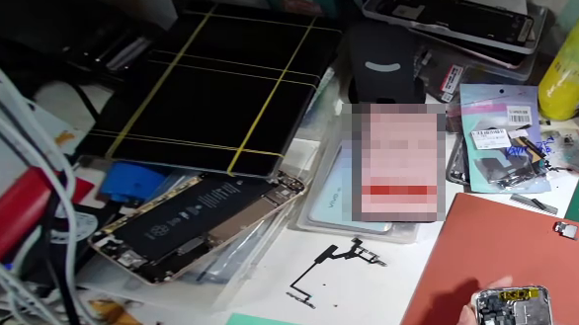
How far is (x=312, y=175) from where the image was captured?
336 mm

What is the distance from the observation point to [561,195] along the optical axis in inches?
10.71

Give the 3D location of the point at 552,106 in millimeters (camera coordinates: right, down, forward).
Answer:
(289, -108, 331)

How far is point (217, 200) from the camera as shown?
1.095 ft

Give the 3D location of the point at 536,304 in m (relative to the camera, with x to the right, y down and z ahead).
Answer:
(0.179, 0.141, 0.179)

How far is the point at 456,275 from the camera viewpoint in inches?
9.84

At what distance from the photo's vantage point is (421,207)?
28.6cm

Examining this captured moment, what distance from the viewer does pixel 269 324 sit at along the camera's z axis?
282 mm

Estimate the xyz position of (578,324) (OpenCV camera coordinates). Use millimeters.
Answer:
(239, 183, 178)

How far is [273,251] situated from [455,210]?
0.184 metres

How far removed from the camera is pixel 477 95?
35.2 cm

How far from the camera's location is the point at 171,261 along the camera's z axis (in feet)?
1.022

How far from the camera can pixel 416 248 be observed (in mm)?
282
